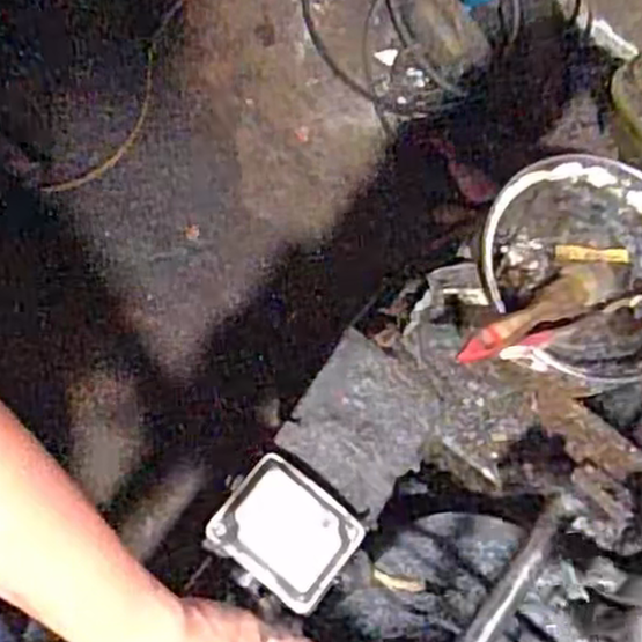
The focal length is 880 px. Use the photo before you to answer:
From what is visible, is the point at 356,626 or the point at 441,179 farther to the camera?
the point at 441,179

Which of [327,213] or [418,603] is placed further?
[327,213]

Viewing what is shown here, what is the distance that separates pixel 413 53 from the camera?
1558 millimetres

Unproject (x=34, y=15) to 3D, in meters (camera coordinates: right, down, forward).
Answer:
(-0.469, -0.499, 1.435)

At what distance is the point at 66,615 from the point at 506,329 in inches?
13.33

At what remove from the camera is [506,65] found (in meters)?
1.536

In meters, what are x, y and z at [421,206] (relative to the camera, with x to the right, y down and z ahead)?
(0.169, -0.192, 1.495)

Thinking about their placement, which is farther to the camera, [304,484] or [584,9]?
[584,9]

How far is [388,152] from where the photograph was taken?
60.29 inches

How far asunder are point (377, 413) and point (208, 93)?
989 millimetres

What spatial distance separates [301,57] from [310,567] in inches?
46.06

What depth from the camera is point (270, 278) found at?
4.822ft

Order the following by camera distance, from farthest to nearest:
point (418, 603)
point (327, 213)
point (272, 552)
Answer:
point (327, 213)
point (418, 603)
point (272, 552)

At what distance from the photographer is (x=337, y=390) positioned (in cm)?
67.3

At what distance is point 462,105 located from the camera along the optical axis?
5.035 feet

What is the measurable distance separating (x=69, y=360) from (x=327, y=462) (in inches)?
33.05

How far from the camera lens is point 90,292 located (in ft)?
4.648

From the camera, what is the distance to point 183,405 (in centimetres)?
139.6

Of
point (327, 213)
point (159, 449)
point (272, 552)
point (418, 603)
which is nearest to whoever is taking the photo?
point (272, 552)

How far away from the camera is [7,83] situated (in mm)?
1392

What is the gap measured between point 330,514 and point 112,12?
3.890 ft

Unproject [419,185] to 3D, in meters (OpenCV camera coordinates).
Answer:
(0.167, -0.230, 1.512)

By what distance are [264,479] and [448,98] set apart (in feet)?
3.565
